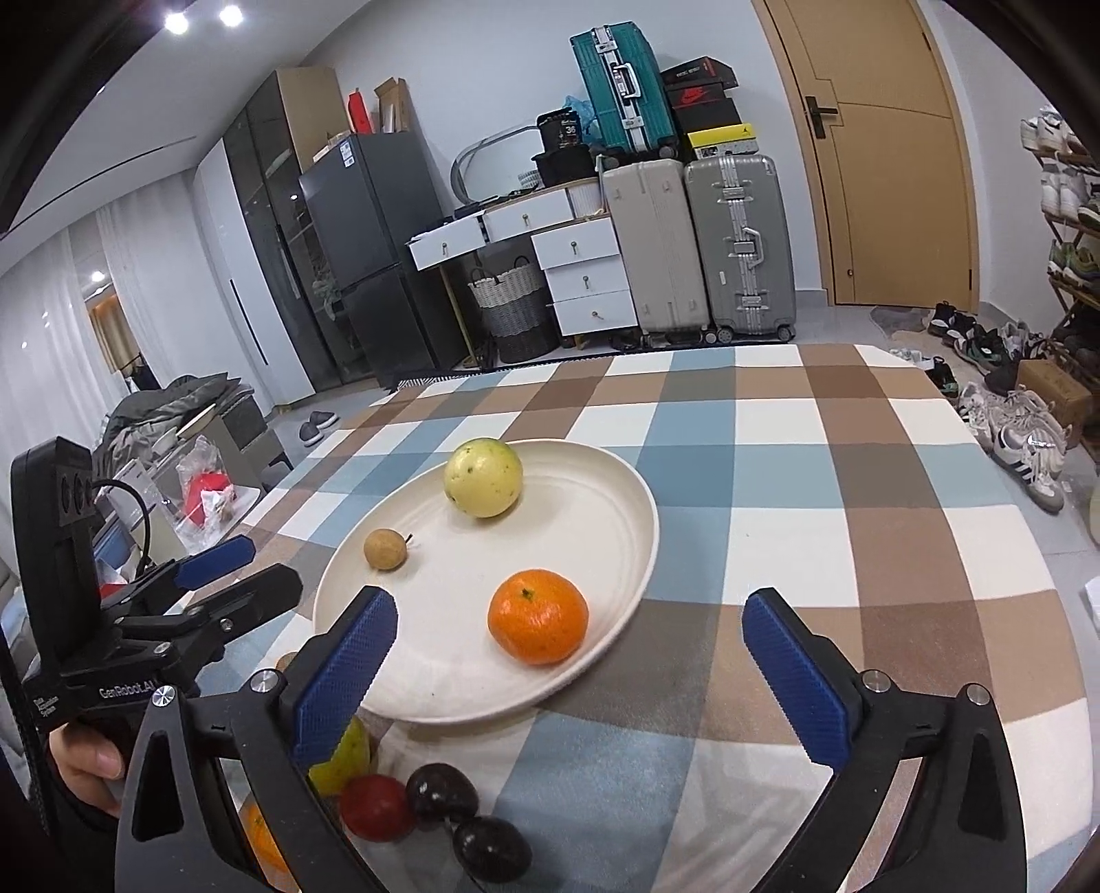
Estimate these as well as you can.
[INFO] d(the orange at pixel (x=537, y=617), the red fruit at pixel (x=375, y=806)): 111 millimeters
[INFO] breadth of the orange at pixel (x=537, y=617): 45 millimeters
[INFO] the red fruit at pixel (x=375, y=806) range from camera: 116 millimeters
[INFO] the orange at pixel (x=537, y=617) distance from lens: 172 millimeters
